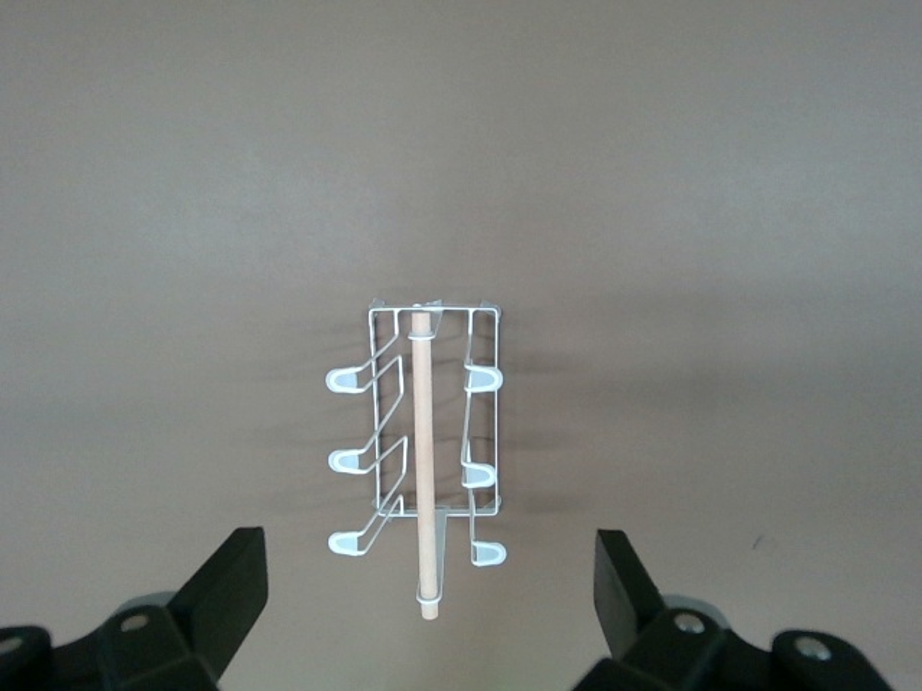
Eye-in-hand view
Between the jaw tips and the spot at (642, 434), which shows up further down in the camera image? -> the jaw tips
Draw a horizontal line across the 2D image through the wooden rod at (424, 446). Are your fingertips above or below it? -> below
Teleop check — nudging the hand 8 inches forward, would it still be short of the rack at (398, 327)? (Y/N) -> Y
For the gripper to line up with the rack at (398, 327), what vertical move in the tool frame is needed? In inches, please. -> up 2.0 inches
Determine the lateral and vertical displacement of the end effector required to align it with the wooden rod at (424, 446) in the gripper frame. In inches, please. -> left 0.8 inches and down 1.3 inches
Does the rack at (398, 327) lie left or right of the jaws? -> left
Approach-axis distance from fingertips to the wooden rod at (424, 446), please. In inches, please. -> 10.1 inches
